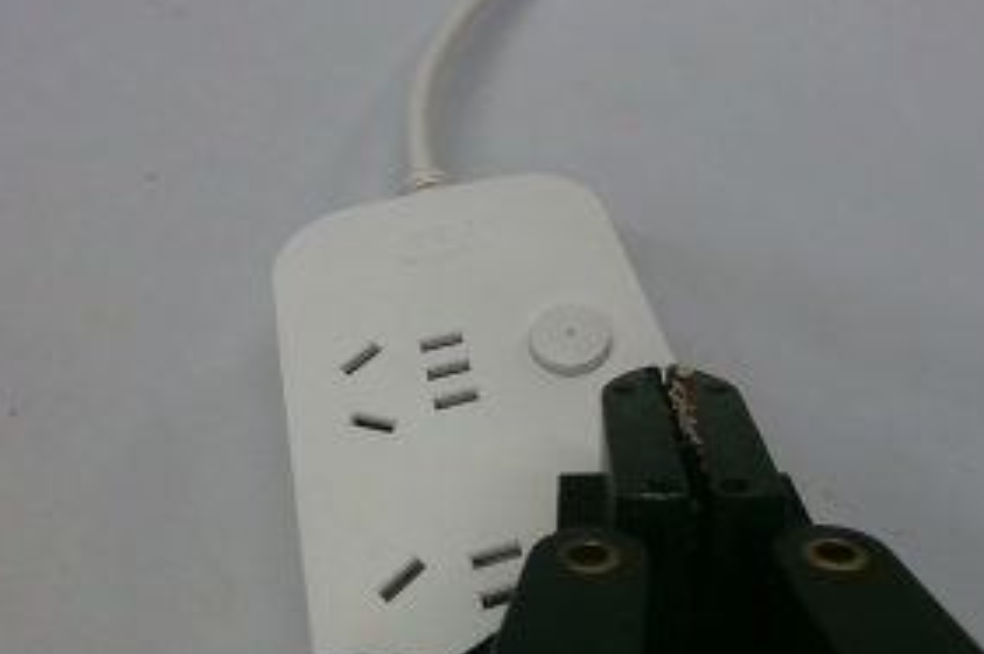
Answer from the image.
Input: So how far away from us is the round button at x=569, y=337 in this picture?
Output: Approximately 13.2 cm.
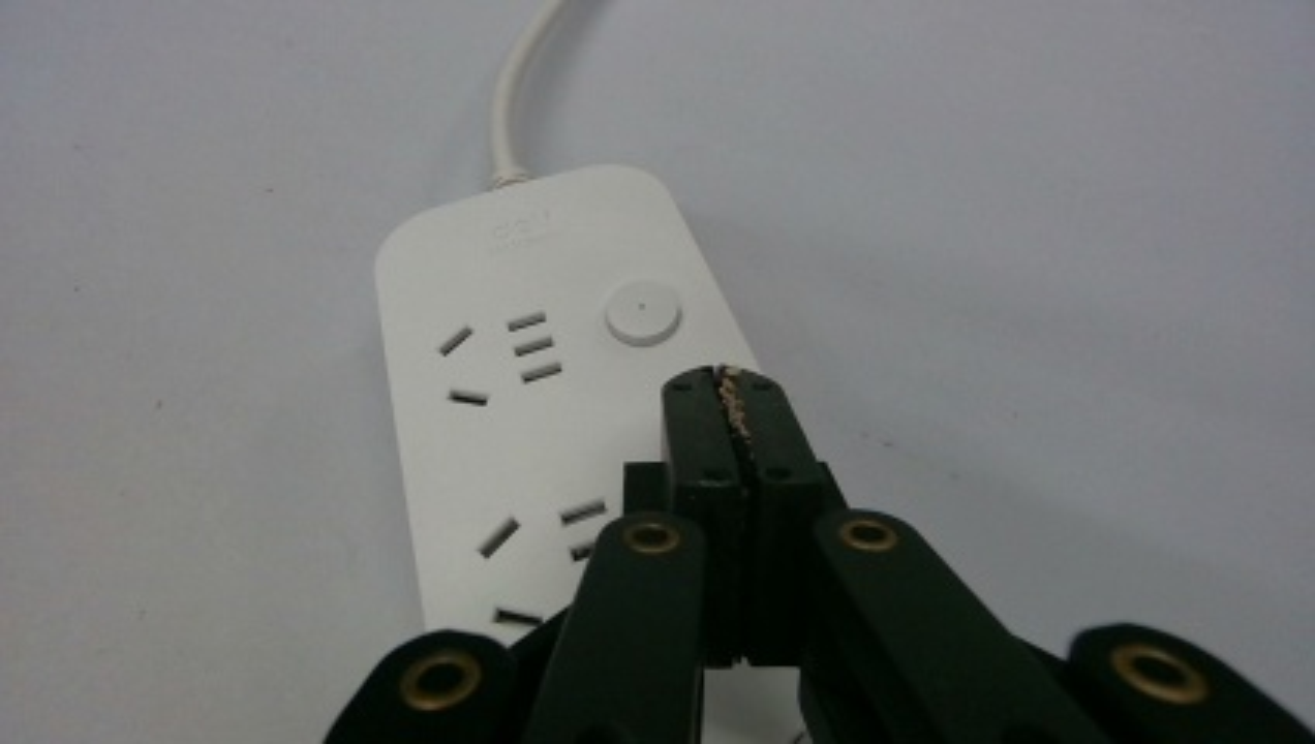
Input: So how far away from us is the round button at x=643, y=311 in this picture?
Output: Approximately 12.8 cm.
